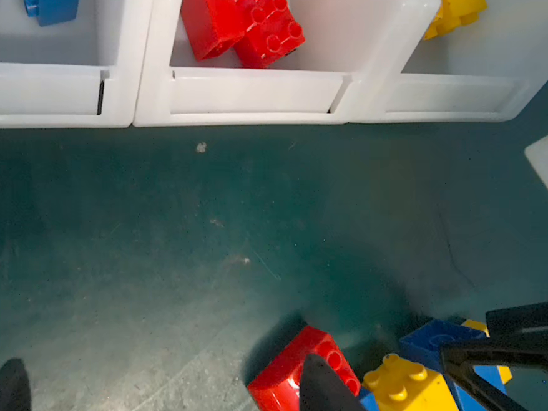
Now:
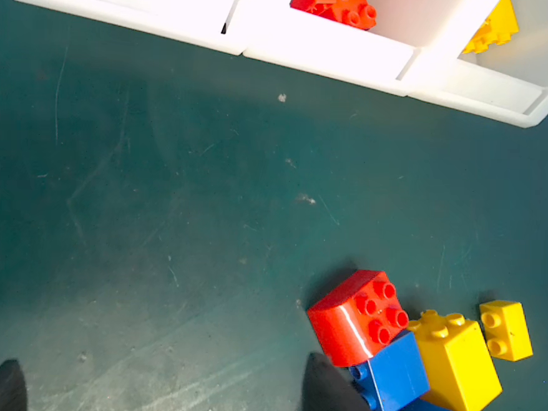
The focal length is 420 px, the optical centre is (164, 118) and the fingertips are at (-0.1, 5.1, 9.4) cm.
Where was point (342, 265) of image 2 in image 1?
[289, 323]
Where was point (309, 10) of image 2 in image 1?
[209, 53]
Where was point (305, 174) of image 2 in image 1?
[236, 232]
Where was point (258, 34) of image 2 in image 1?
[142, 105]
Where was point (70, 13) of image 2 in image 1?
out of view
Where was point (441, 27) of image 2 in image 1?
[372, 48]
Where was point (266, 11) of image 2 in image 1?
[144, 81]
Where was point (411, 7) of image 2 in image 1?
[339, 20]
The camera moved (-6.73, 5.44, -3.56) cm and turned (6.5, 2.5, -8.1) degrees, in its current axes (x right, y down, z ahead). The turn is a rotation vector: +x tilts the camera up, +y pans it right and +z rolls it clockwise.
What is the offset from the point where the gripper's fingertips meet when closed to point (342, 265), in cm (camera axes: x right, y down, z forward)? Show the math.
Same point in image 1: (289, 323)
Lens distortion: small
With the camera's turn undone = (289, 323) rotated by (-6.5, -2.5, 8.1) degrees = (242, 399)
Parallax in y = 399 - 265 = 134 px
Pixels from centre = 399 - 118 = 281 px
Depth = (focal length × move down - pixels from centre × move ahead) / parallax = (420 × 5.44 - 281 × (-3.56)) / 134 = (2284.8 - (-1000.36)) / 134 = 3285.16 / 134 = 24.5 cm
Right of the camera ≈ 10.4 cm
Down from the camera ≈ 8.0 cm
From the fingertips = (right, down, depth) - fingertips = (10.4, 8.0, 24.5) - (-0.1, 5.1, 9.4) = (10.5, 2.9, 15.1) cm
Is that point where the fingertips would close? no
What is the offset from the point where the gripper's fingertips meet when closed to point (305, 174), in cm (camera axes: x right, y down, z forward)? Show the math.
Same point in image 1: (236, 232)
Lens distortion: small
With the camera's turn undone = (236, 232) rotated by (-6.5, -2.5, 8.1) degrees = (199, 292)
Parallax in y = 292 - 174 = 118 px
Pixels from centre = 292 - 118 = 174 px
Depth = (focal length × move down - pixels from centre × move ahead) / parallax = (420 × 5.44 - 174 × (-3.56)) / 118 = (2284.8 - (-619.44)) / 118 = 2904.24 / 118 = 24.6 cm
Right of the camera ≈ 8.3 cm
Down from the camera ≈ 3.1 cm
From the fingertips = (right, down, depth) - fingertips = (8.3, 3.1, 24.6) - (-0.1, 5.1, 9.4) = (8.4, -2.0, 15.2) cm
Is that point where the fingertips would close? no
